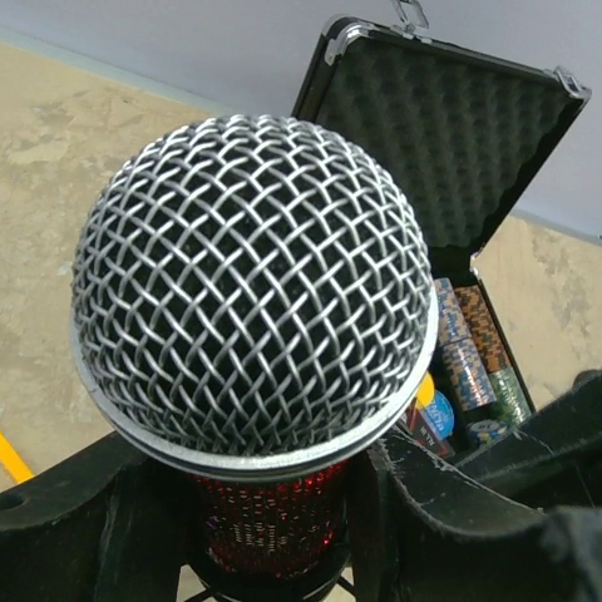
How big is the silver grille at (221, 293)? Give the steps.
Actual size ≈ 5.2 cm
Edge pixels: (73, 317), (427, 261)
Apparent size = √((427 − 73)² + (317 − 261)²) = 358 px
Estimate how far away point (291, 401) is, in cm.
6.9
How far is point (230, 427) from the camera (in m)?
0.071
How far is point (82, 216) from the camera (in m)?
0.440
